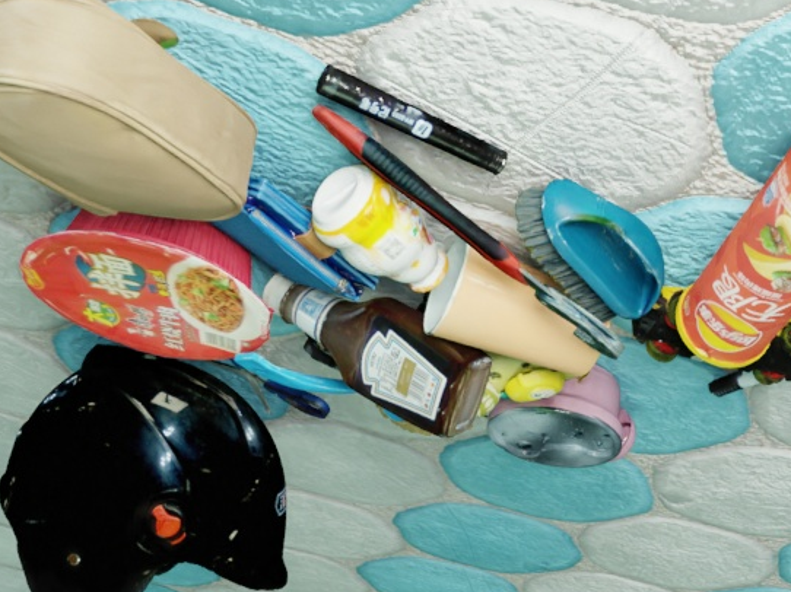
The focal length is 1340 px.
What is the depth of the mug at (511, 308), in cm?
98.3
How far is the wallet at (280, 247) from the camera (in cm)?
96.9
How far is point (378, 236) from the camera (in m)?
0.90
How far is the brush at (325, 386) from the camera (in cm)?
114.7
